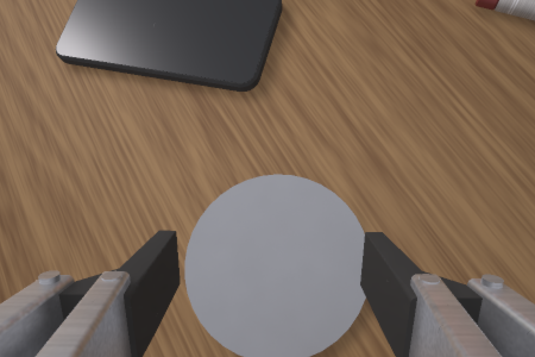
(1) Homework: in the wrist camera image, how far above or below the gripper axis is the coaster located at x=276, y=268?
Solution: Go 3.3 centimeters down.
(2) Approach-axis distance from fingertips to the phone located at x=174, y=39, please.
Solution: About 14.6 centimeters, forward only.
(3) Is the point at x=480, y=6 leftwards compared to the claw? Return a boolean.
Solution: false
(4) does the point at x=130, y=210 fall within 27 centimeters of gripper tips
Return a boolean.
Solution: true
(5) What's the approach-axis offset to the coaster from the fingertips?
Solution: I'd say 5.9 centimeters.
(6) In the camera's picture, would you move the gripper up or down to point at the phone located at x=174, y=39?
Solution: The answer is up.
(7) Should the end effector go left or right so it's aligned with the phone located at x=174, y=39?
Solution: Left for the phone located at x=174, y=39.
